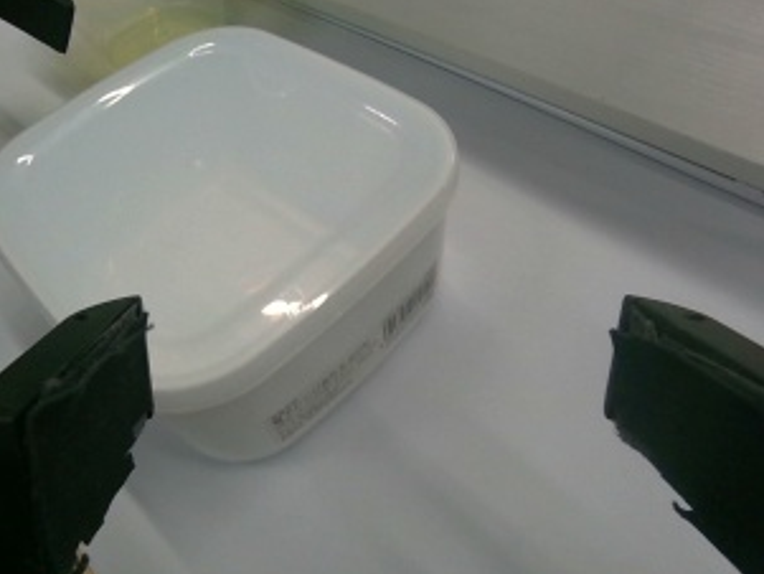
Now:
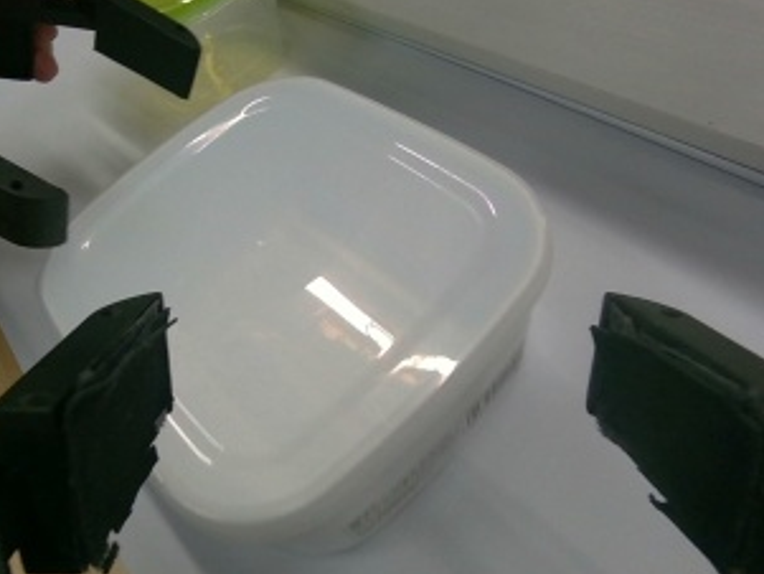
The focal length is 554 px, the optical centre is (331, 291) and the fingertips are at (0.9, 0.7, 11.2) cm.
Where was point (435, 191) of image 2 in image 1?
[355, 119]
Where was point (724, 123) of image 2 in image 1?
[617, 100]
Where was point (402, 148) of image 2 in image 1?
[327, 88]
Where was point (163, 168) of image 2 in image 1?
[92, 109]
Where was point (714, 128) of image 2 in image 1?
[608, 103]
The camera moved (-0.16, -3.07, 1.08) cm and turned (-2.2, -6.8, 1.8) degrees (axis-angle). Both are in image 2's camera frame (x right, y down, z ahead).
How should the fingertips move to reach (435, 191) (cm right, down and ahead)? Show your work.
Match in image 1: (355, 119)
Lens distortion: small
Without the rotation = (355, 119) rotated by (2.2, 6.8, -1.8) degrees = (416, 91)
Parallax in y = 91 − 191 = -100 px
Pixels from centre = 91 − 291 = -200 px
Depth = (focal length × move down − pixels from centre × move ahead) ÷ parallax = (554 × (-3.07) − (-200) × 1.08) ÷ (-100) = (-1700.78 − (-216)) ÷ (-100) = -1484.78 ÷ (-100) = 14.8 cm
Right of the camera = (x − centre x) × depth ÷ focal length = (435 − 331) × 14.8 ÷ 554 = 2.8 cm
Down from the camera = (y − centre y) × depth ÷ focal length = (191 − 291) × 14.8 ÷ 554 = -2.7 cm
From the fingertips = (right, down, depth) − fingertips = (2.8, -2.7, 14.8) − (0.9, 0.7, 11.2) = (1.9, -3.4, 3.6) cm
Between the fingers? no
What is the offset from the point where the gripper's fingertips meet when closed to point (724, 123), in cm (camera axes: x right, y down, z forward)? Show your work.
Match in image 1: (617, 100)
Lens distortion: small
Without the rotation = (617, 100) rotated by (2.2, 6.8, -1.8) degrees = (704, 50)
Parallax in y = 50 − 123 = -73 px
Pixels from centre = 50 − 291 = -241 px
Depth = (focal length × move down − pixels from centre × move ahead) ÷ parallax = (554 × (-3.07) − (-241) × 1.08) ÷ (-73) = (-1700.78 − (-260.28)) ÷ (-73) = -1440.5 ÷ (-73) = 19.7 cm
Right of the camera ≈ 14.1 cm
Down from the camera ≈ -6.1 cm
From the fingertips = (right, down, depth) − fingertips = (14.1, -6.1, 19.7) − (0.9, 0.7, 11.2) = (13.2, -6.8, 8.5) cm
Between the fingers? no
